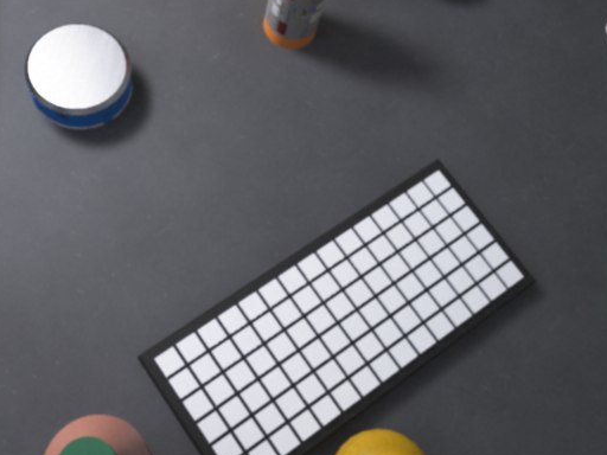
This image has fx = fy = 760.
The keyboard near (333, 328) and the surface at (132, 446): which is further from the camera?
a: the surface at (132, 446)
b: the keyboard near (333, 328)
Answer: b
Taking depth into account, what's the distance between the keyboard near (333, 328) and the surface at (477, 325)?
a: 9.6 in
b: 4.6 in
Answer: b
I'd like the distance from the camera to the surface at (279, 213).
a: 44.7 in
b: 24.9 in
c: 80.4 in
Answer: b
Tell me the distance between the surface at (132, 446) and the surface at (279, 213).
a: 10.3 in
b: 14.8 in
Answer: a
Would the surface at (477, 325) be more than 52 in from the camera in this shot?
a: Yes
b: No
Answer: b
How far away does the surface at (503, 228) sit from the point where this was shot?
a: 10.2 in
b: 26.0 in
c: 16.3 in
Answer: b
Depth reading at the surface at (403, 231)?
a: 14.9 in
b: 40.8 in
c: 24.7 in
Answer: c
